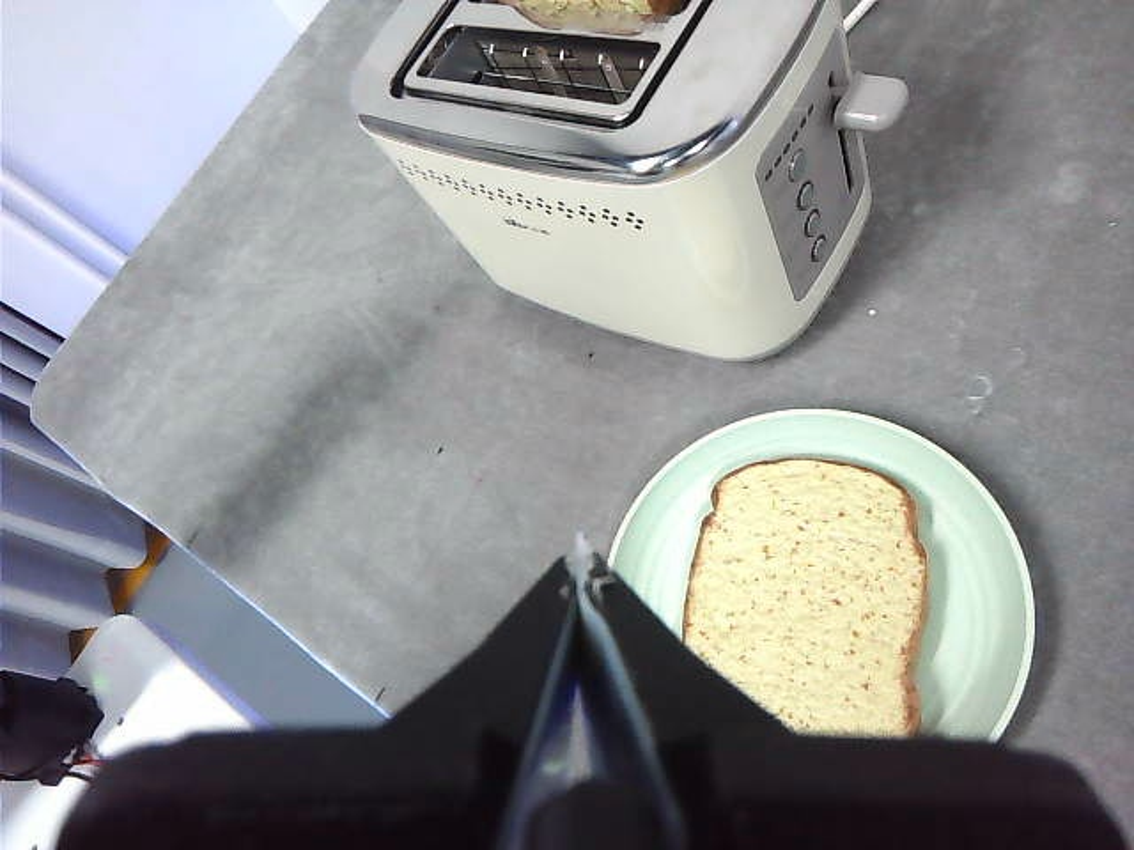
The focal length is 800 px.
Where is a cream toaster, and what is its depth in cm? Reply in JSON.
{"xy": [621, 193], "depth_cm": 35.8}
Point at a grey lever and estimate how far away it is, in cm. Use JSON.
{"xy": [870, 101], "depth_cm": 37.1}
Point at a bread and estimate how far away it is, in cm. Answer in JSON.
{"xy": [812, 592], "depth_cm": 38.6}
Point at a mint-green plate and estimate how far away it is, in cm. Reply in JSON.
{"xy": [986, 530], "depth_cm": 37.5}
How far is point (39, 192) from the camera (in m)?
1.314
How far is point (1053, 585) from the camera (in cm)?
36.9
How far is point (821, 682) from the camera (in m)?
0.366
